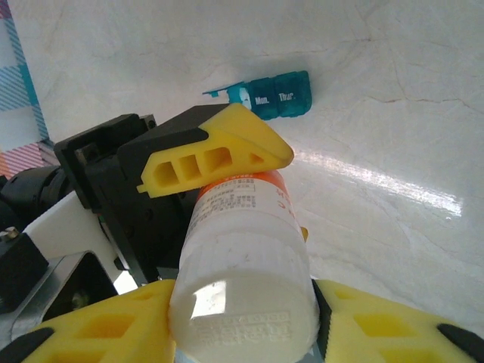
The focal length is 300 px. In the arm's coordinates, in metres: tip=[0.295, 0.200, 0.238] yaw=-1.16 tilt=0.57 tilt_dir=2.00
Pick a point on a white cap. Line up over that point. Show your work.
White cap: pixel (242, 303)
Where the gripper would land: (243, 294)
Gap right in the picture ≈ 0.007 m
Gap up in the picture ≈ 0.014 m (measured parallel to the ground, though from here the point appears below the landing spot)
Picture right, in the arm's axes = (cos(yaw), sin(yaw)) = (cos(-1.16), sin(-1.16)) = (0.399, -0.917)
Picture up, in the arm's axes = (-sin(yaw), cos(yaw)) = (0.917, 0.399)
Move = gap right * picture right + gap up * picture up = 0.007 * (0.399, -0.917) + 0.014 * (0.917, 0.399) = (0.016, -0.001) m
Target = tip + move = (0.295, 0.200) + (0.016, -0.001) = (0.311, 0.199) m
Distance to move = sqrt(0.016^2 + (-0.001)^2) = 0.016 m
Lined up before the move (within 0.02 m)? 0.016 < 0.02, so yes
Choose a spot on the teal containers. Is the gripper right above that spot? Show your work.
Teal containers: pixel (276, 99)
Where the gripper would land: (243, 294)
Gap right in the picture ≈ -0.091 m (measured parallel to the ground, though from here the point appears right of the landing spot)
Gap up in the picture ≈ 0.016 m
Picture right, in the arm's axes = (cos(yaw), sin(yaw)) = (cos(-1.16), sin(-1.16)) = (0.399, -0.917)
Picture up, in the arm's axes = (-sin(yaw), cos(yaw)) = (0.917, 0.399)
Move = gap right * picture right + gap up * picture up = -0.091 * (0.399, -0.917) + 0.016 * (0.917, 0.399) = (-0.022, 0.090) m
Target = tip + move = (0.295, 0.200) + (-0.022, 0.090) = (0.273, 0.290) m
Distance to move = sqrt((-0.022)^2 + 0.090^2) = 0.093 m
Lined up (within 0.02 m)? 0.093 >= 0.02, so no
